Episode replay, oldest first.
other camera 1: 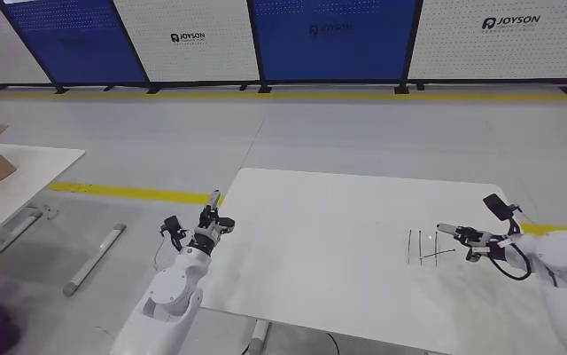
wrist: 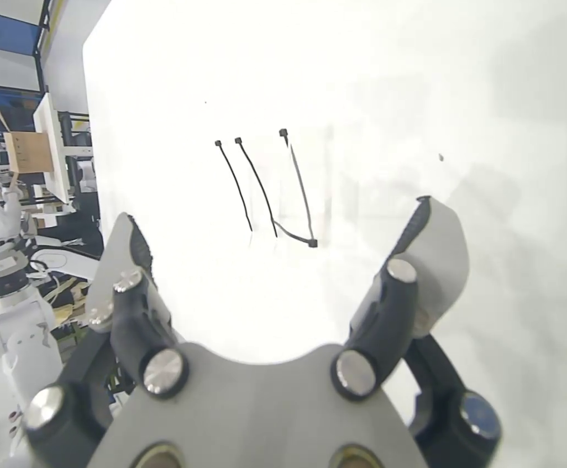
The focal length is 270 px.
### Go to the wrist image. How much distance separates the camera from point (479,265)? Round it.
15 cm

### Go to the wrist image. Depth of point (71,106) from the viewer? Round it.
262 cm

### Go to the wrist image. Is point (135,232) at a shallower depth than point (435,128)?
Yes

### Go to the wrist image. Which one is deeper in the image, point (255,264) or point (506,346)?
Point (255,264)

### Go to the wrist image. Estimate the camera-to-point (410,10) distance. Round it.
13 cm

